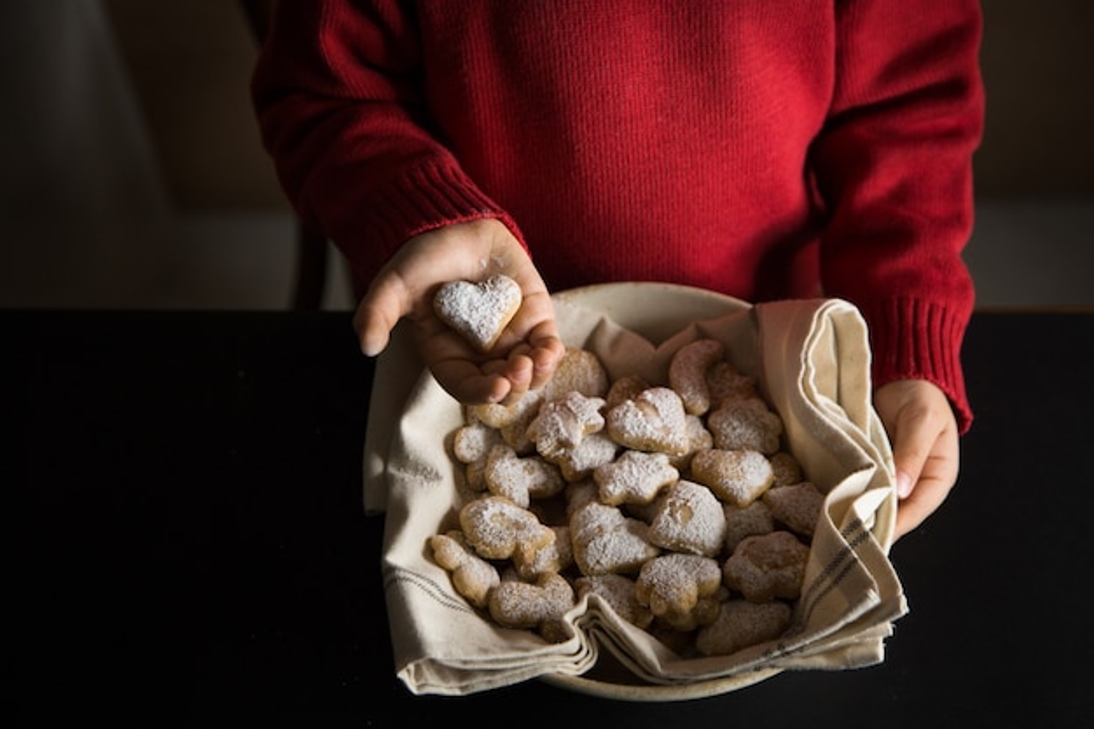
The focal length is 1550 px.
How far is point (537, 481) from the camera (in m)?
0.81
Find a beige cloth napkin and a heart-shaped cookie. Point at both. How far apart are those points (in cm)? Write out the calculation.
Beige cloth napkin: at (817, 432), depth ≈ 78.4 cm
Heart-shaped cookie: at (479, 308), depth ≈ 79.7 cm
Gap in the image plane ≈ 18.3 cm
Depth gap = 79.7 - 78.4 = 1.3 cm
Straight-line distance = √(gap in the image plane² + depth gap²) = √(18.3² + 1.3²) = 18.3 cm
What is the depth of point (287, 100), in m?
0.92
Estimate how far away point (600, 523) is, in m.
0.78
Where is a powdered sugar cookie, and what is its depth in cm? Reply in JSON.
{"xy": [677, 583], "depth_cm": 74.3}
